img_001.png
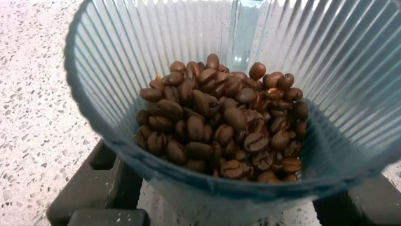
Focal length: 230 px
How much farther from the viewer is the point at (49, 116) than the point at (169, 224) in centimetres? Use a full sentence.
Depth-wise, the point at (49, 116) exceeds the point at (169, 224) by 4.1 cm.
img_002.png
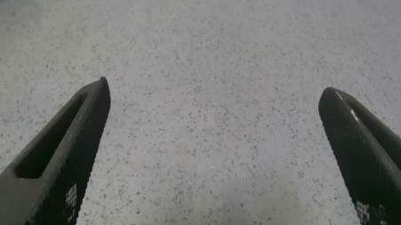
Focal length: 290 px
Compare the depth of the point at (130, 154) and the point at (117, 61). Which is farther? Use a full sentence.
Comparing the point at (130, 154) with the point at (117, 61), the object at greater depth is the point at (117, 61).
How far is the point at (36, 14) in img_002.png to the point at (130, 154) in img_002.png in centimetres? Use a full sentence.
Between the point at (36, 14) in img_002.png and the point at (130, 154) in img_002.png, the distance is 33.9 cm.
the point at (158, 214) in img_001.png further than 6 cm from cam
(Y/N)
Y
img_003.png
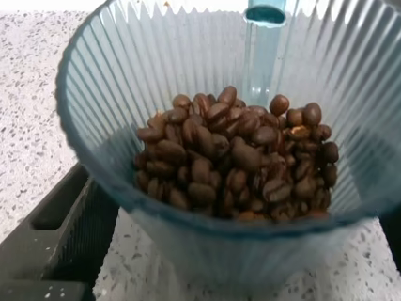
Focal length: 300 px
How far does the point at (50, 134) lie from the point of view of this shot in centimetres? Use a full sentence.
The camera is separated from the point at (50, 134) by 19.7 cm.
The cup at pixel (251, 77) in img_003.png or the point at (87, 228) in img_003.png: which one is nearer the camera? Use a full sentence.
Weighing the cup at pixel (251, 77) in img_003.png against the point at (87, 228) in img_003.png for camera distance, the nearer is the point at (87, 228) in img_003.png.
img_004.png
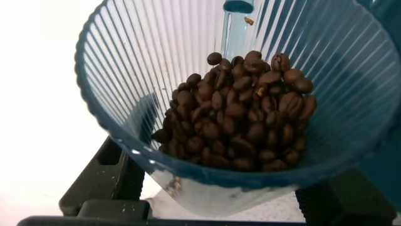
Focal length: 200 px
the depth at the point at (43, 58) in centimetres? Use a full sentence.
The estimated depth of the point at (43, 58) from the camera is 34.9 cm.
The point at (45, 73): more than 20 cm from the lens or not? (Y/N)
Y
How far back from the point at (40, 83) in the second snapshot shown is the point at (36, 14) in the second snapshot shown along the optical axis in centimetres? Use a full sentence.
Relative to the camera, the point at (36, 14) in the second snapshot shown is deeper than the point at (40, 83) in the second snapshot shown by 10.9 cm.
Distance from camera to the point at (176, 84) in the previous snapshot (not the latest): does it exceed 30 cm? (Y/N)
N
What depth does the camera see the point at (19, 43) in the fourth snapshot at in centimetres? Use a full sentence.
The point at (19, 43) in the fourth snapshot lies at roughly 34.8 cm from the camera.
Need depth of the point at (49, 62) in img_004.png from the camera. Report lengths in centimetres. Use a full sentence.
The point at (49, 62) in img_004.png appears at a camera distance of 35.0 cm.
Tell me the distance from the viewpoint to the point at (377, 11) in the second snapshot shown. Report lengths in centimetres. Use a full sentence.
The distance between the lens and the point at (377, 11) in the second snapshot shown is 52.7 cm.
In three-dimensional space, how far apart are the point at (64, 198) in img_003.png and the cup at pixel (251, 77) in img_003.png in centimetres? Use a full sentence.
Measured in 3D, the distance from the point at (64, 198) in img_003.png to the cup at pixel (251, 77) in img_003.png is 10.7 cm.
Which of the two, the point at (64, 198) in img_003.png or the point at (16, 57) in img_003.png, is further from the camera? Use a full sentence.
Ranking the point at (64, 198) in img_003.png and the point at (16, 57) in img_003.png by depth, the farther comes out as the point at (16, 57) in img_003.png.
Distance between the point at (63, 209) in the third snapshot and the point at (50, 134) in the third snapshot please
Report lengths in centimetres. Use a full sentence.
The segment joining the point at (63, 209) in the third snapshot and the point at (50, 134) in the third snapshot has a length of 12.9 cm.
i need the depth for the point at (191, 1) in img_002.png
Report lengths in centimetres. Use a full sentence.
The distance from the camera to the point at (191, 1) in img_002.png is 51.7 cm.
